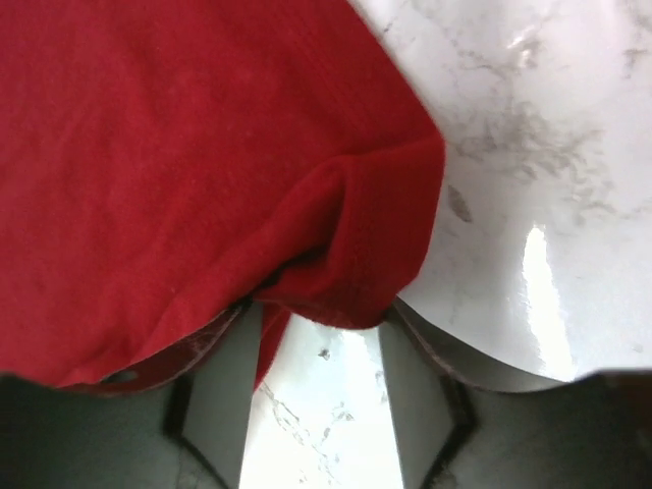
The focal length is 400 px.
Work out how far the gripper fingertips are from the red cloth at 205,153.
1) 4cm 2) 2cm 3) 8cm 4) 1cm
=> 3) 8cm
